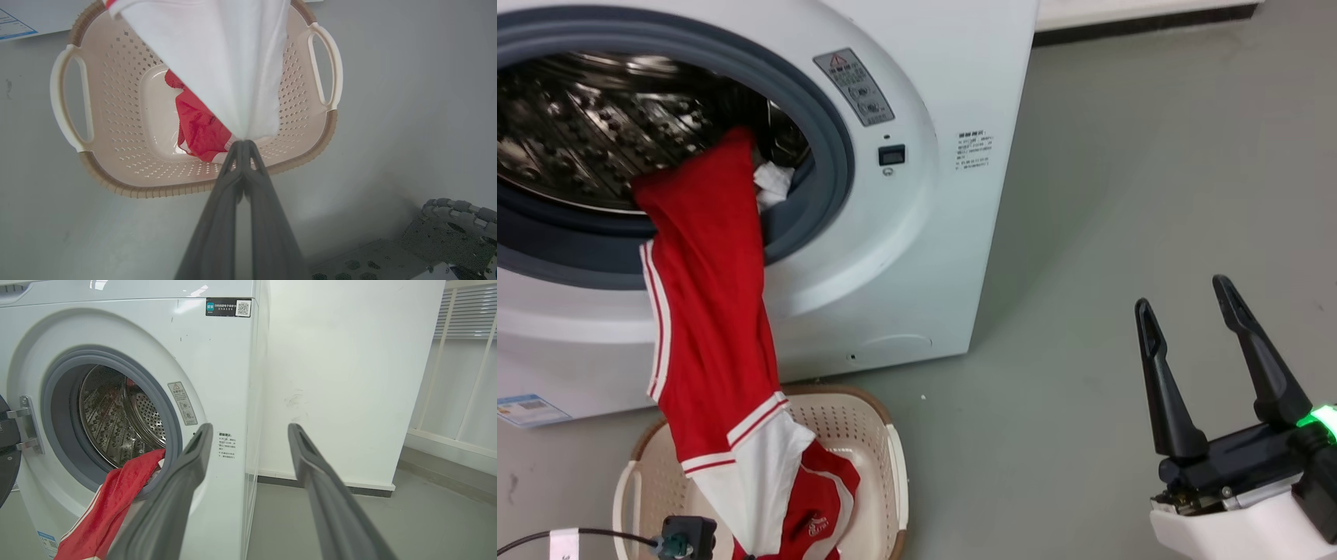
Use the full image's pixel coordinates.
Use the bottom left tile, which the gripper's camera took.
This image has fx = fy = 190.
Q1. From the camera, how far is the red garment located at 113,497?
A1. 39.6 cm.

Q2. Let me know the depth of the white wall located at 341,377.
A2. 85.7 cm.

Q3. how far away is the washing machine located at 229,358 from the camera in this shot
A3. 29.4 cm.

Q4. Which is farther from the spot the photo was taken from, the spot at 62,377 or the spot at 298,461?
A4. The spot at 62,377.

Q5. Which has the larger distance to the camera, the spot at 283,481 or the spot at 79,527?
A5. The spot at 283,481.

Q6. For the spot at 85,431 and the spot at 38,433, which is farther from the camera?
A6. The spot at 85,431.

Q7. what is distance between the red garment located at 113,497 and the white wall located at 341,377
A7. 91.8 cm.

